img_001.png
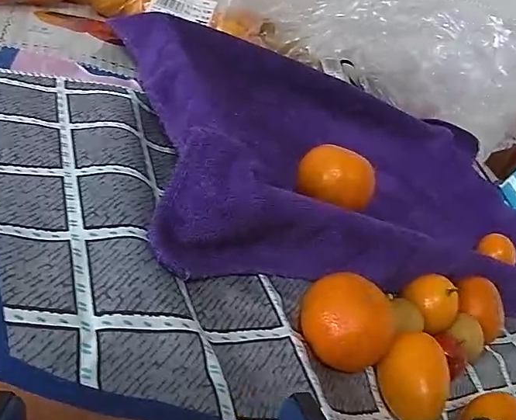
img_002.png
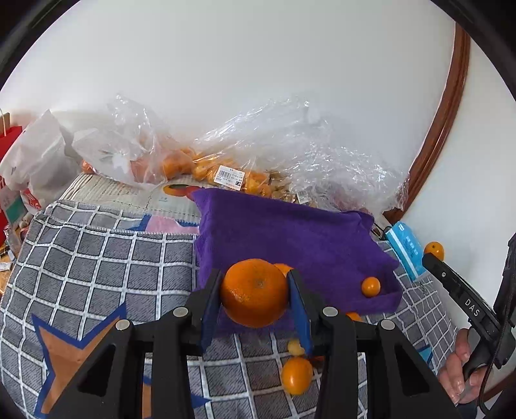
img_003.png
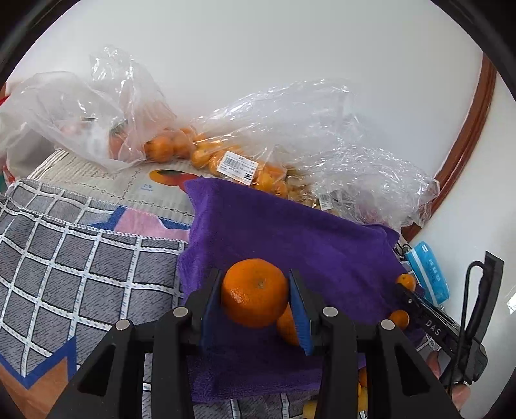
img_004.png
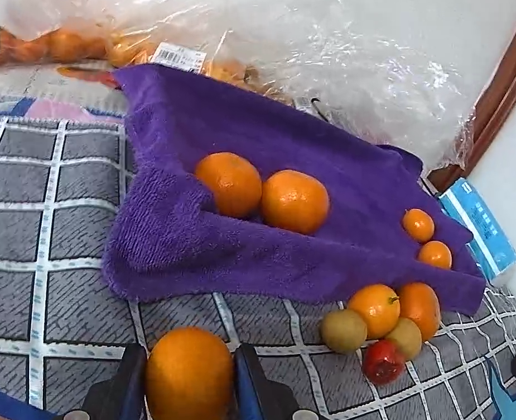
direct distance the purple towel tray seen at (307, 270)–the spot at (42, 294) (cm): 12.5
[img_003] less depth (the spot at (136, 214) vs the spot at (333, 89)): spot at (136, 214)
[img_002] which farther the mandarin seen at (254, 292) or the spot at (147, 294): spot at (147, 294)
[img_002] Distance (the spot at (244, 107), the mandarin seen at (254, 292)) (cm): 40.7
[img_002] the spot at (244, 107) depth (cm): 38.2
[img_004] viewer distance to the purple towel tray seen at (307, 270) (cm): 17.3
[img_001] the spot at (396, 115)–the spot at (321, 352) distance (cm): 32.5
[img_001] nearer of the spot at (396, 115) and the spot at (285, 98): spot at (285, 98)
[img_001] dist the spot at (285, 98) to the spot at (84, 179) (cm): 22.4
